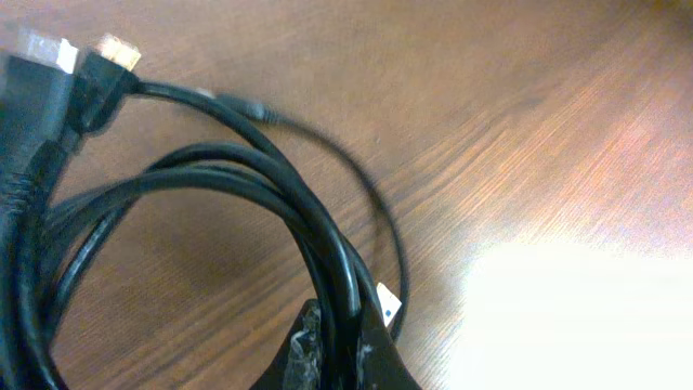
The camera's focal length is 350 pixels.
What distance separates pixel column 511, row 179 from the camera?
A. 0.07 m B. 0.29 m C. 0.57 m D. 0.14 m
B
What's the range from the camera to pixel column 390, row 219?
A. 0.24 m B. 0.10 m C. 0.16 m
A
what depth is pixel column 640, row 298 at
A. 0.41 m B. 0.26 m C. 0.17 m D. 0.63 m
B
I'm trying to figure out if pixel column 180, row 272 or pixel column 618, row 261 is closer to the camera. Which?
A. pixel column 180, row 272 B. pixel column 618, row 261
A
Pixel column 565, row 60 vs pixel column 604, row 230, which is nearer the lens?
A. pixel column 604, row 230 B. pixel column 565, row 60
A
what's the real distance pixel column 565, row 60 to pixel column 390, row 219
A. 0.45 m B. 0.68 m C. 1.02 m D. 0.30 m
D
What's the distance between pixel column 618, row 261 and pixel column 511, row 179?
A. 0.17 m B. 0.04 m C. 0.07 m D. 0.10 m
D
